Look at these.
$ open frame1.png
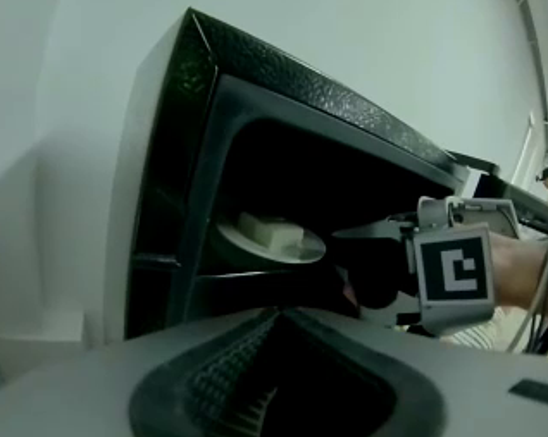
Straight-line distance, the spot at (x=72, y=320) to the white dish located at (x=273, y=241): 66.5 centimeters.
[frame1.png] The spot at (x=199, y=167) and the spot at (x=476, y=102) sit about 173.5 centimeters from each other.
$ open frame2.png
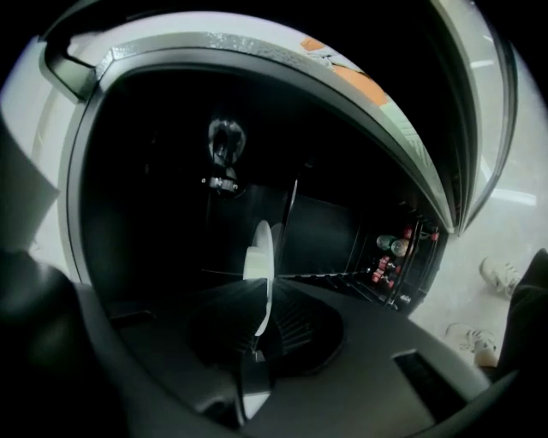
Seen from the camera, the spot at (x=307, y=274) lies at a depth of 45.3 centimeters.
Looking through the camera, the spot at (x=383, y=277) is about 42.7 centimeters away.
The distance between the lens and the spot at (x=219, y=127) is 7.3 centimeters.
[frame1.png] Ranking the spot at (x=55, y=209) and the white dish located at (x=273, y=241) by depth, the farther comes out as the spot at (x=55, y=209).
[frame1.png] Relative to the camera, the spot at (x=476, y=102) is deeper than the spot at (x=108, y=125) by 71.7 centimeters.
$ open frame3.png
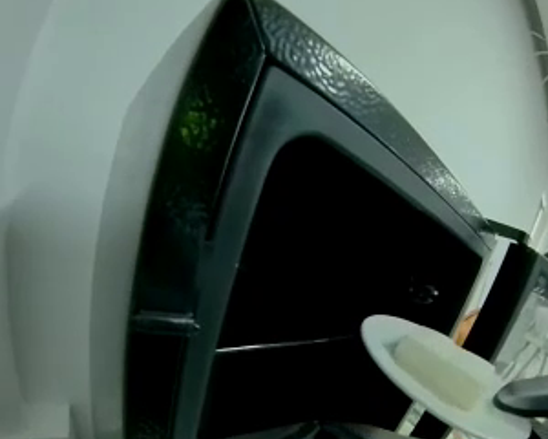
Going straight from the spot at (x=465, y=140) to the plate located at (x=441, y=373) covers 126.2 centimeters.
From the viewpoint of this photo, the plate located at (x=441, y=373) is 12.5 centimeters away.
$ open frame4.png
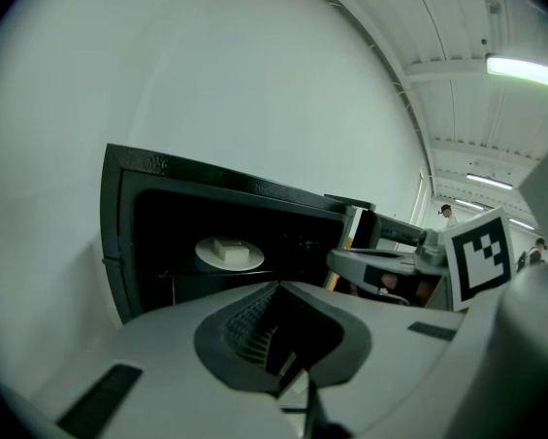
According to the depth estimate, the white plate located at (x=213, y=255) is 28.3 centimeters from the camera.
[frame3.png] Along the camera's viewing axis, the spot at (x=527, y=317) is 26.4 centimeters out.
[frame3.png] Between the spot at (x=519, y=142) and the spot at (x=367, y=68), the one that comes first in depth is the spot at (x=367, y=68).
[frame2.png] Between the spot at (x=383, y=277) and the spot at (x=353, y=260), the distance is 16.0 centimeters.
